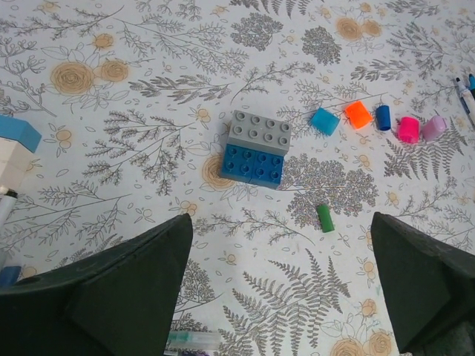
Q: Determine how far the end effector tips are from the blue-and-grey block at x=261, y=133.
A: Roughly 0.194 m.
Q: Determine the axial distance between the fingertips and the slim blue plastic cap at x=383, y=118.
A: Roughly 0.250 m ahead of the tips.
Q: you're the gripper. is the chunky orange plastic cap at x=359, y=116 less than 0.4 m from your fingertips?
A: yes
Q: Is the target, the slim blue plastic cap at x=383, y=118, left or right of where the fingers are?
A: Hmm, right.
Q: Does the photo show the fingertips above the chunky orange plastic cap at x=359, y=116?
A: No.
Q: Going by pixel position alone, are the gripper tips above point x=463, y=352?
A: Yes.
